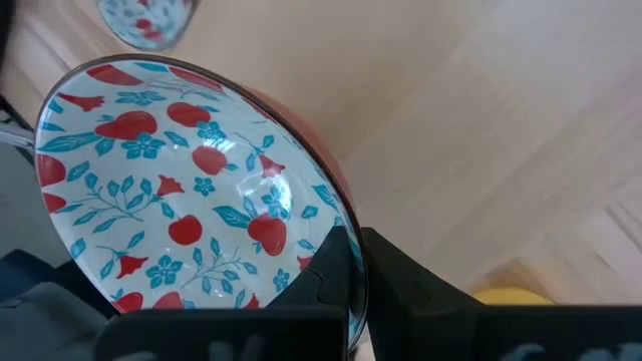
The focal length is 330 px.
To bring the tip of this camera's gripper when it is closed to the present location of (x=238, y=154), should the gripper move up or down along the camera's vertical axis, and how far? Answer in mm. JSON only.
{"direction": "up", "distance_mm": 30}

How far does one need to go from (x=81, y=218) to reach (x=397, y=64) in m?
0.151

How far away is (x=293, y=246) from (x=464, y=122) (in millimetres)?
91

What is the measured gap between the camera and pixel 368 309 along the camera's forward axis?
87 millimetres

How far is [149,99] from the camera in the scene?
123 mm

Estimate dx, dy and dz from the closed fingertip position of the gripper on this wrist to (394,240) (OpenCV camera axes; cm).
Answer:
(2.7, 1.2, 6.1)

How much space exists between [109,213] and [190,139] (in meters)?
0.049

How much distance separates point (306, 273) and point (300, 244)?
0.220ft

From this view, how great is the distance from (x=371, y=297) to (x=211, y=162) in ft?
0.308

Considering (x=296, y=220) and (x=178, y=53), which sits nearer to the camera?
(x=296, y=220)

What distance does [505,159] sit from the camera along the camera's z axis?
138 millimetres

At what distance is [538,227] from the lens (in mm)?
142

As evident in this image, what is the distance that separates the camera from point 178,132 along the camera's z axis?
0.136m

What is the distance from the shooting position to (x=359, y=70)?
148 mm

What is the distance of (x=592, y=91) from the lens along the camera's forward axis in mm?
120

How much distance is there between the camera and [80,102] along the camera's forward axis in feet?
0.384

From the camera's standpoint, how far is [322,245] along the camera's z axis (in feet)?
0.292

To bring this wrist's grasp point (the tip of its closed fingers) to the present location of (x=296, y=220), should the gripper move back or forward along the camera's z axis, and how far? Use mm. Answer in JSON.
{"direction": "forward", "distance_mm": 29}

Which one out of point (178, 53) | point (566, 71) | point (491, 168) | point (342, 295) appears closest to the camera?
point (342, 295)

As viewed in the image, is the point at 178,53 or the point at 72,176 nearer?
the point at 72,176

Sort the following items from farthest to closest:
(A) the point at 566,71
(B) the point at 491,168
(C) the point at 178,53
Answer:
(C) the point at 178,53 > (B) the point at 491,168 > (A) the point at 566,71

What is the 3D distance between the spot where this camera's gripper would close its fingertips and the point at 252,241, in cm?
5.8

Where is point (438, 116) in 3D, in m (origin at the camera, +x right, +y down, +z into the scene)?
(0.051, -0.028, 0.142)

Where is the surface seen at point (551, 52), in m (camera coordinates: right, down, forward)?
(0.086, -0.048, 0.121)

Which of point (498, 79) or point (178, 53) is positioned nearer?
point (498, 79)

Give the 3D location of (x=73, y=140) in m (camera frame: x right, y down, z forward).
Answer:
(-0.098, -0.016, 0.127)

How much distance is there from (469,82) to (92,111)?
149 millimetres
